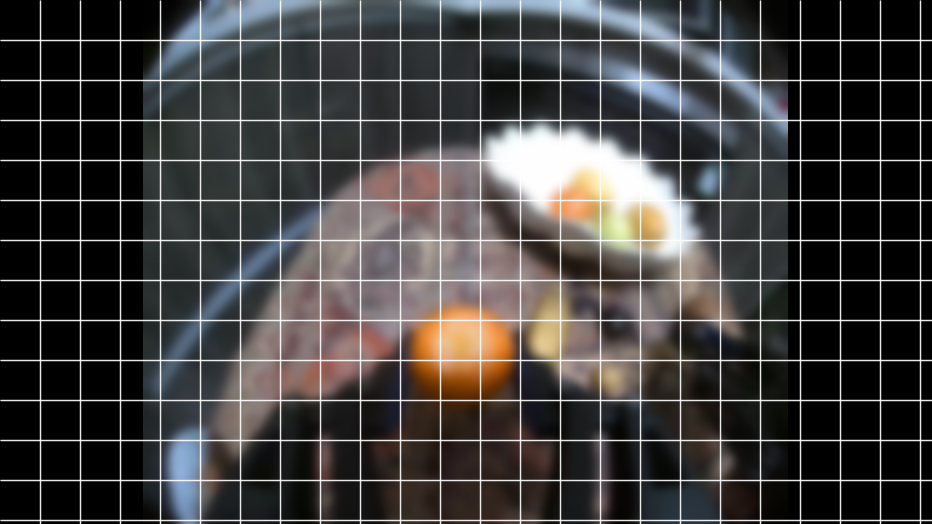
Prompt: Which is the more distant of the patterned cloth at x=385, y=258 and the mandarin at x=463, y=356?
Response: The patterned cloth.

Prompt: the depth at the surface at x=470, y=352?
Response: 90 mm.

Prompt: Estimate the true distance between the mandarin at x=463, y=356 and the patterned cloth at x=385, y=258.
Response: 169 mm.

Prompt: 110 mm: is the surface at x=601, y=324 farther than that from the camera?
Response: Yes.

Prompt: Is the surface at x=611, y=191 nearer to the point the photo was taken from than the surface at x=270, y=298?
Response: No.

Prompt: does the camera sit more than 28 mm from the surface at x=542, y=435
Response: Yes.

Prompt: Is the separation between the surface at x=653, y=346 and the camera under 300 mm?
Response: Yes.

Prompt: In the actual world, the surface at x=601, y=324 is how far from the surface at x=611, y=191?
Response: 163 mm.

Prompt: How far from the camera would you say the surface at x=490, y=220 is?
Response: 277 mm.

